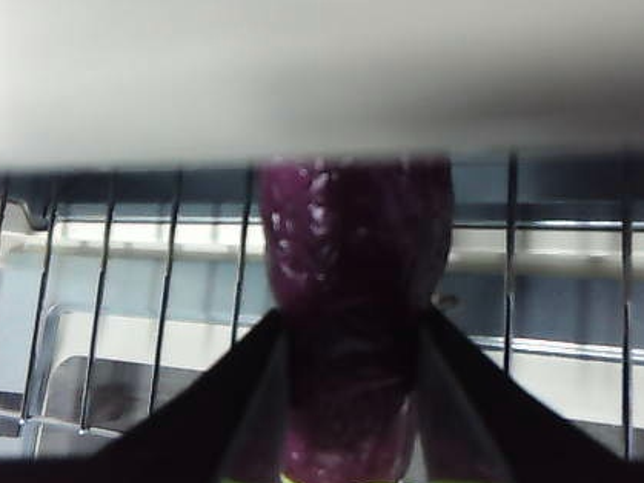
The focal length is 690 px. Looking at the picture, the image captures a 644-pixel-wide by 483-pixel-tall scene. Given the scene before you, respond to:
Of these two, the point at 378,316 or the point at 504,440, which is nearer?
the point at 504,440

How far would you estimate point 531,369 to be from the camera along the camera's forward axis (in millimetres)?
201

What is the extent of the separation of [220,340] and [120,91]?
14.4 centimetres

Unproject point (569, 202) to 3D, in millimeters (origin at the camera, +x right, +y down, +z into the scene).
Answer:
(66, -10, 181)

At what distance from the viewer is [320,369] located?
0.392ft

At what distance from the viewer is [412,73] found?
9.3 centimetres

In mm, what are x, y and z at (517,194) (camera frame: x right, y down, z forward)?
(54, -13, 188)

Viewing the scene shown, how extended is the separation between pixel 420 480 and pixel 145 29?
6.46 inches

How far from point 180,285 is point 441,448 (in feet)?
0.52

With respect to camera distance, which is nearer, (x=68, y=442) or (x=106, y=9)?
(x=106, y=9)

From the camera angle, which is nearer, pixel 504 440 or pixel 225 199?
pixel 504 440

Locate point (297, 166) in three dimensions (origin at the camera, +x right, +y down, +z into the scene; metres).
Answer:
(-0.004, -0.012, 0.108)

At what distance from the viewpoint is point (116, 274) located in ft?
0.86

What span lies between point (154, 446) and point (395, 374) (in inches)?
1.94

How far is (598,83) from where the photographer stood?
87mm

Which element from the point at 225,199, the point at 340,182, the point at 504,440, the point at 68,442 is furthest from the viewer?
the point at 68,442

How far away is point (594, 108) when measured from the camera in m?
0.09

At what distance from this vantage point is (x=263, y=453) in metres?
0.11

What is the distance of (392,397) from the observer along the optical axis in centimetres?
12.2

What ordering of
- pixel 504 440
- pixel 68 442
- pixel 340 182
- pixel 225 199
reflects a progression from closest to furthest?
pixel 504 440, pixel 340 182, pixel 225 199, pixel 68 442

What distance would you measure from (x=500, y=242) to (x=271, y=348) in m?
0.11

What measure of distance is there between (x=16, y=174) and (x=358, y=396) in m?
0.19

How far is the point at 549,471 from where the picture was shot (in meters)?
0.07
